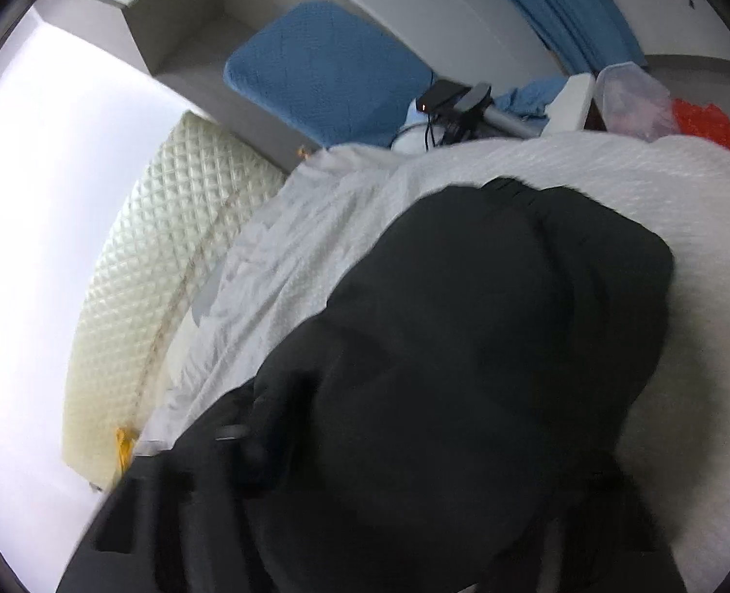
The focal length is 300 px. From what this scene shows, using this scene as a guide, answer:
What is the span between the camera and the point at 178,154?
2.303 ft

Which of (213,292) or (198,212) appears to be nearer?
(213,292)

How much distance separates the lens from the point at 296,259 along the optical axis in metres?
0.272

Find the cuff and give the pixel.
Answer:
(566, 245)

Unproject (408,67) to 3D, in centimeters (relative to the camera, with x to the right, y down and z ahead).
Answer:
(8.9, -47.9, 48.2)

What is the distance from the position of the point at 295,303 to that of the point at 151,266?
32.12 inches

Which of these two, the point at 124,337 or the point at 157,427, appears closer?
the point at 157,427

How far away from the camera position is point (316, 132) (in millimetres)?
474

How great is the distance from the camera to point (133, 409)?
81.6 cm

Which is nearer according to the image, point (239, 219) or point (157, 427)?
point (157, 427)

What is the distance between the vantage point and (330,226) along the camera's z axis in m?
0.246

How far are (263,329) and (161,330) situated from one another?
32.19 inches

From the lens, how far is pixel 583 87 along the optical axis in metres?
0.301

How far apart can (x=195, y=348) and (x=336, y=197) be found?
31.2 centimetres

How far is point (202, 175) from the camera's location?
0.747m

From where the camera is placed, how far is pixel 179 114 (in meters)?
0.706

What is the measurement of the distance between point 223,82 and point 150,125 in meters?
0.300

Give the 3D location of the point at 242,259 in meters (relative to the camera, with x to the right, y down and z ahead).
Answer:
(-0.182, -0.055, 0.414)
